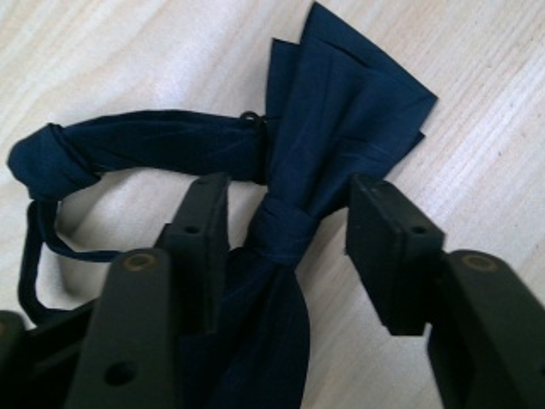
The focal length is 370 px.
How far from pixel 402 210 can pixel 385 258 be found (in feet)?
0.036

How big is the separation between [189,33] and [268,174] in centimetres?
5.9

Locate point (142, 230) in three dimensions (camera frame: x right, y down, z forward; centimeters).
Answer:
(-4.4, 0.9, 12.3)

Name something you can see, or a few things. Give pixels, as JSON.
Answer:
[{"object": "bow tie", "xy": [305, 205]}]

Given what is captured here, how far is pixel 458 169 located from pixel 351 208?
4.9 cm

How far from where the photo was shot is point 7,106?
12.4 cm

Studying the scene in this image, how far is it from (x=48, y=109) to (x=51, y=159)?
30 millimetres

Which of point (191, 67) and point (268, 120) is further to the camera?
point (191, 67)

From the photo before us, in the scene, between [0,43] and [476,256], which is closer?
[476,256]

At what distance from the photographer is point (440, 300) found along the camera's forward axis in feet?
0.231

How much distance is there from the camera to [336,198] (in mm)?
98

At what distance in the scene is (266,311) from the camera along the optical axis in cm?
9.3

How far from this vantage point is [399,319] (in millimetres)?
77

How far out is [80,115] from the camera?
0.405 feet

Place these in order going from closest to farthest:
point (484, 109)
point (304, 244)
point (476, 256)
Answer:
point (476, 256)
point (304, 244)
point (484, 109)

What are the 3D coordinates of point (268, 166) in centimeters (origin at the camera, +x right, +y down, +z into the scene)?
(-0.1, -1.0, 10.2)

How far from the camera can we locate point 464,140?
0.121 m

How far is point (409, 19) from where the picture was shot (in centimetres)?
12.1
